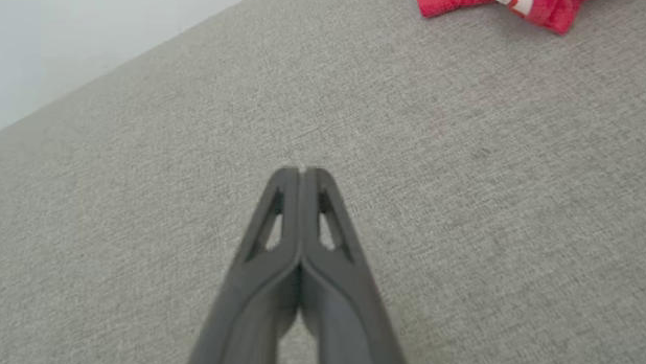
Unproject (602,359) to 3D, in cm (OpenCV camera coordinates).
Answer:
(7.5, 4.7, 14.7)

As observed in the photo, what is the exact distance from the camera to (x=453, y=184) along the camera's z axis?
19.3 centimetres

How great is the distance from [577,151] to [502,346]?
74mm

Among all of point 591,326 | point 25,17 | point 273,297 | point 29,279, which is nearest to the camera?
point 273,297

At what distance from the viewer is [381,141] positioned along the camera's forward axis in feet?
0.715

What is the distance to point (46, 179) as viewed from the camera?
0.314 meters

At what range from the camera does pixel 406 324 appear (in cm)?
17.0

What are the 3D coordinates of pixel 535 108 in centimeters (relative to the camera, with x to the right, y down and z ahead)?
(8.2, -2.9, 20.0)

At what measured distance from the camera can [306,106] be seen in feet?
0.826

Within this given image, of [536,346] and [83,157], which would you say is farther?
[83,157]

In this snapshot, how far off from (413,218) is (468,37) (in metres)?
0.103

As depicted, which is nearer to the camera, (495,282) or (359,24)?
(495,282)

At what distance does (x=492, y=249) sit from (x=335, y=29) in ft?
0.553

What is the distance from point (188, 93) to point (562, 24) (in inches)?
8.22

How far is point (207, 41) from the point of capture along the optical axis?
359 mm

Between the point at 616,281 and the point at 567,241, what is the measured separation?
0.057 feet

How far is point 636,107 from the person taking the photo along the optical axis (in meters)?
0.185

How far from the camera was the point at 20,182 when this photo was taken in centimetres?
32.7

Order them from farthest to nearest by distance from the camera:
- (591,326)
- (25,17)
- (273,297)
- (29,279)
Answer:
1. (25,17)
2. (29,279)
3. (591,326)
4. (273,297)

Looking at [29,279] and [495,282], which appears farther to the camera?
[29,279]

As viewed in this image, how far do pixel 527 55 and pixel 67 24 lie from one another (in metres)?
0.559

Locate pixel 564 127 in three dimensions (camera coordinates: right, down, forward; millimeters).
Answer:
(89, -20, 191)

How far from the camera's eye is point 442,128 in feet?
0.690
